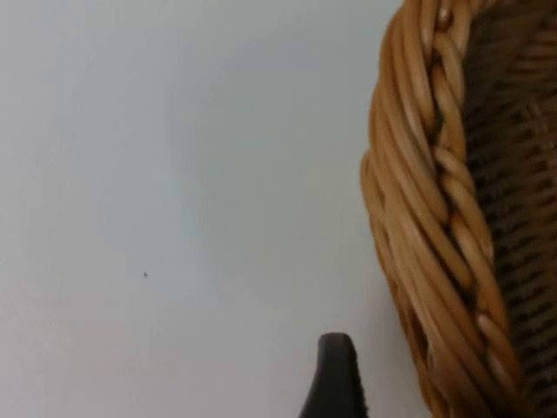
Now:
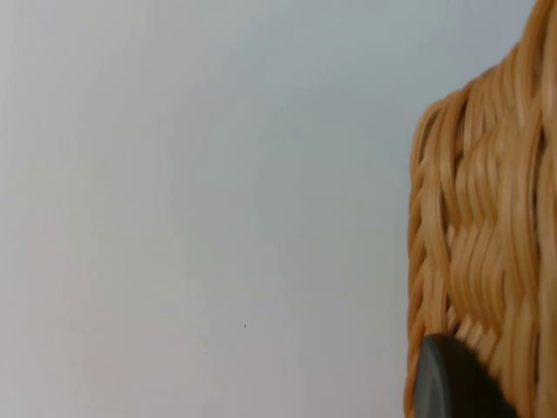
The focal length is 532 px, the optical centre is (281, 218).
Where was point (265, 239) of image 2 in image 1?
[151, 112]
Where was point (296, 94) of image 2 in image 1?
out of view
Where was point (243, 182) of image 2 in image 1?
[80, 24]
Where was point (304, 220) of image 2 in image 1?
[211, 60]
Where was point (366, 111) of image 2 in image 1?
out of view
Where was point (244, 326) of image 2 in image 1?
[158, 260]
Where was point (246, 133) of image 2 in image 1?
out of view
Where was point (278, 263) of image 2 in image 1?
[187, 144]
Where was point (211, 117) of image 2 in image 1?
out of view
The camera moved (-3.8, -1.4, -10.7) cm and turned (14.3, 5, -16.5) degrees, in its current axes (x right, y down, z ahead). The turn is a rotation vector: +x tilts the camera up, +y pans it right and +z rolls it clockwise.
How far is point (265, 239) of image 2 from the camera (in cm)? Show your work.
Same point in image 1: (151, 112)
Lens distortion: small
Without the rotation = (151, 112) rotated by (-14.3, -5, 16.5) degrees = (122, 205)
Shift in x = 122 - 265 = -143 px
Pixels from centre = 122 - 281 = -159 px
Depth = (focal length * move right - pixels from centre * move ahead) / shift = (532 * (-3.8) - (-159) * (-10.7)) / (-143) = (-2021.6 - 1701.3) / (-143) = -3722.9 / (-143) = 26.0 cm
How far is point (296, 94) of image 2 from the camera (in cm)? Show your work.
Same point in image 1: out of view, so can't triangulate
Depth by eye ≈ 28.5 cm
